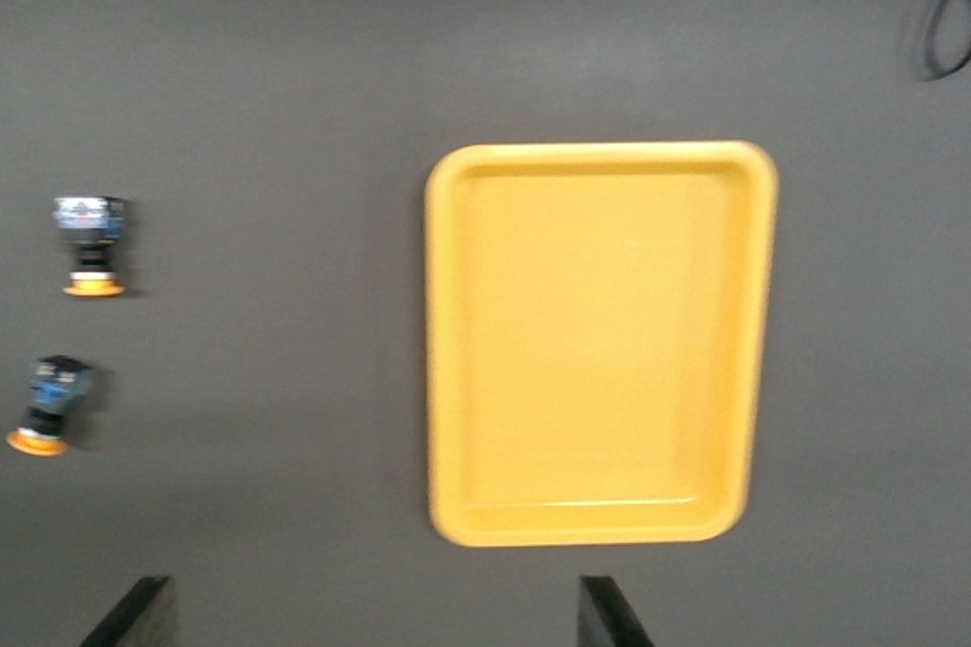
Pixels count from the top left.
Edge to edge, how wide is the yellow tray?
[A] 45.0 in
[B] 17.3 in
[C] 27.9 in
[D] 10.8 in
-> [D]
